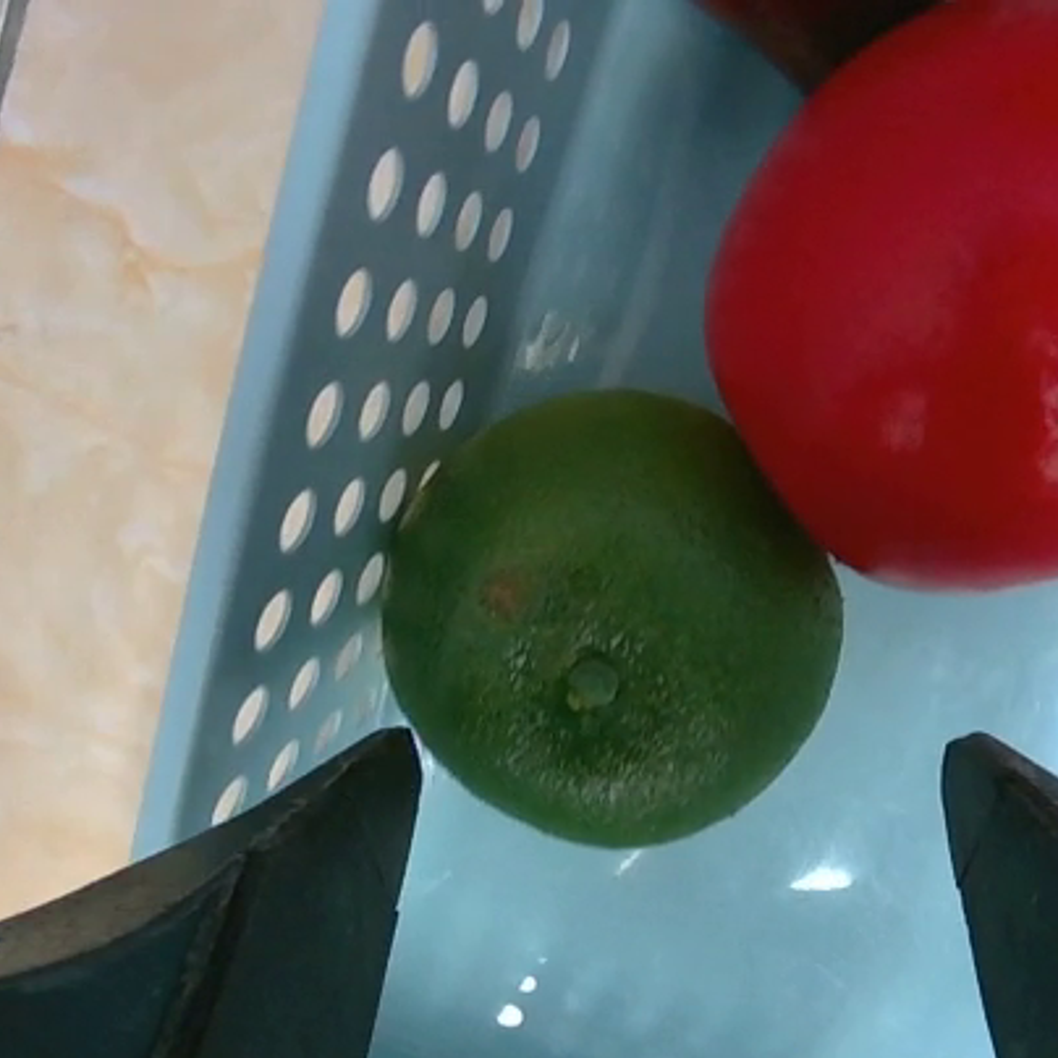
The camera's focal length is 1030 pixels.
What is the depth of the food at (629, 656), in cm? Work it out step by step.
True size ~ 7.2 cm
Edge pixels: (470, 441), (739, 805)
Apparent size = sqrt((739 - 470)**2 + (805 - 441)**2) = 453 px
Distance = focal length * true size / apparent size = 1030 * 7.2 / 453 = 16.4 cm
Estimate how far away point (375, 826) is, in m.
0.132
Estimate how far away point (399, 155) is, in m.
0.129
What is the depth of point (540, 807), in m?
0.162
